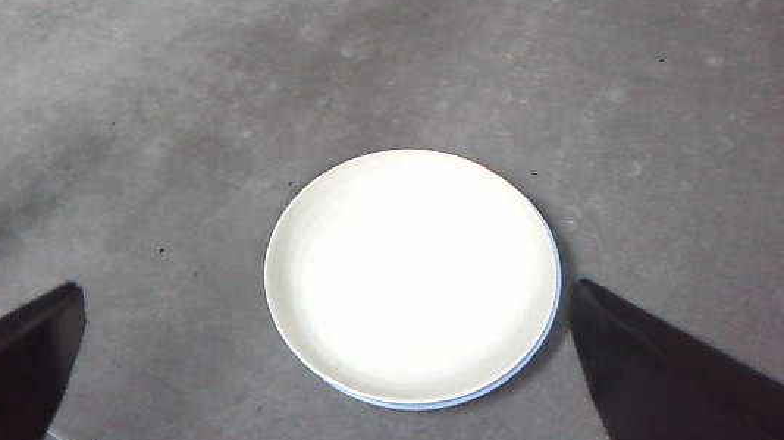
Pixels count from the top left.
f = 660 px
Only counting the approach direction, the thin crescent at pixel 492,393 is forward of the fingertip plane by 0.238 m.
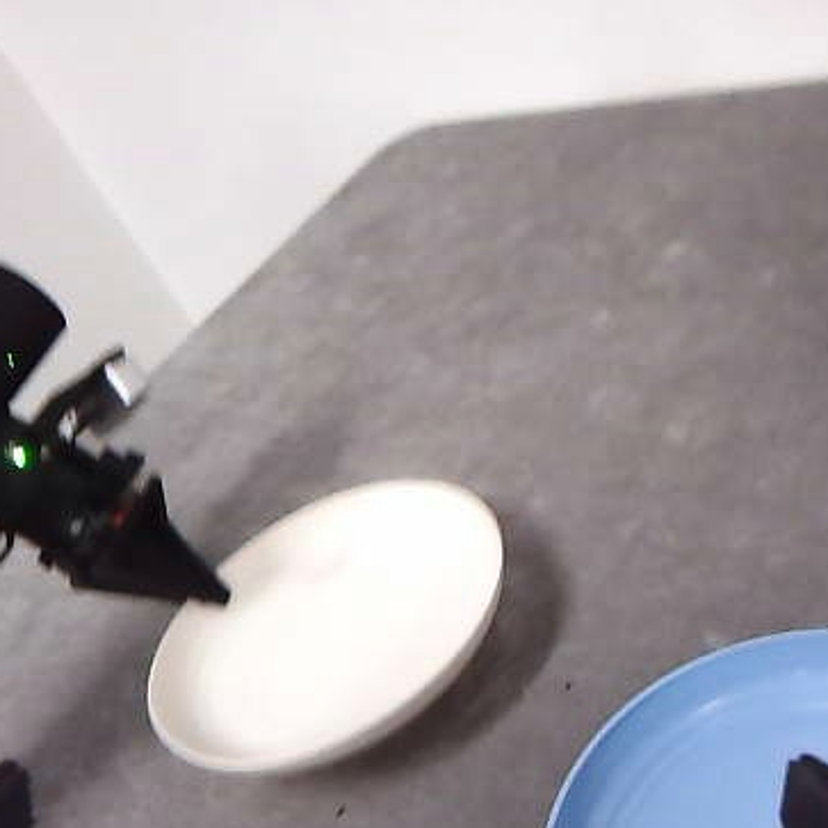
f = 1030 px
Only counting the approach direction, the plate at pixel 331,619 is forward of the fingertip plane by 0.400 m.
